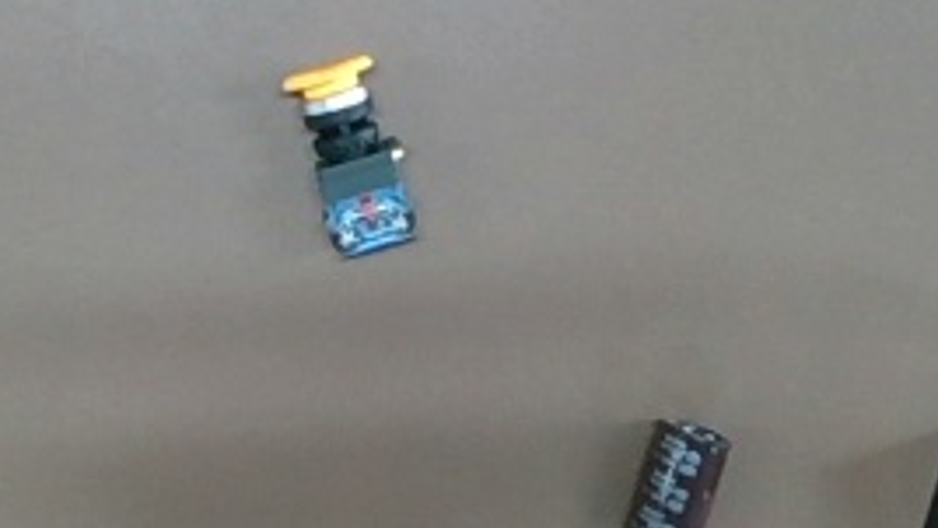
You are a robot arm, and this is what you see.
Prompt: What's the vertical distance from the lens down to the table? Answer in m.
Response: It's 0.584 metres up.

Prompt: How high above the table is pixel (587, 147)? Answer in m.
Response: Its height is 0.000 metres.

